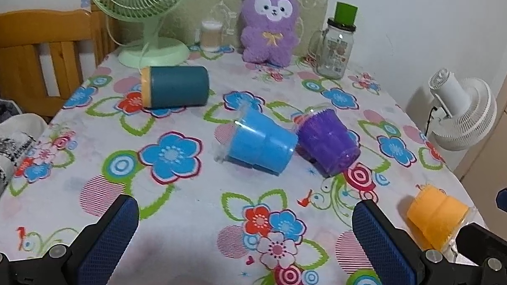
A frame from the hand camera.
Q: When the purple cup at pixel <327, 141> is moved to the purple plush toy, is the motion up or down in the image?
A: up
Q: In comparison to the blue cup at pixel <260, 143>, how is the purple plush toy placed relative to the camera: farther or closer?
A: farther
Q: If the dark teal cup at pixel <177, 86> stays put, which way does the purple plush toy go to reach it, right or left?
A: left
